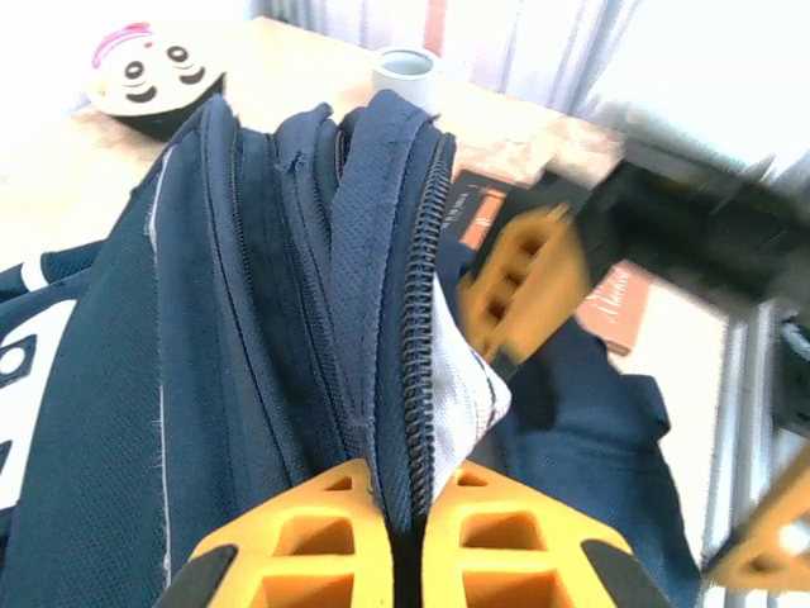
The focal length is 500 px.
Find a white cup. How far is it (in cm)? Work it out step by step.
Pixel: (406, 70)
Edge pixels: (372, 81), (436, 81)
Size in pixels = 436 - 372 = 64 px
True size ~ 6.9 cm
Depth = focal length * true size / size in pixels = 500 * 6.9 / 64 = 53.9 cm
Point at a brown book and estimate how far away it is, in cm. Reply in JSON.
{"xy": [611, 313], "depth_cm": 41.0}
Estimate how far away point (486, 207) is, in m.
0.477
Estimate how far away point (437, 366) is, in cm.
7.7
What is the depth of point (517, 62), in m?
0.689
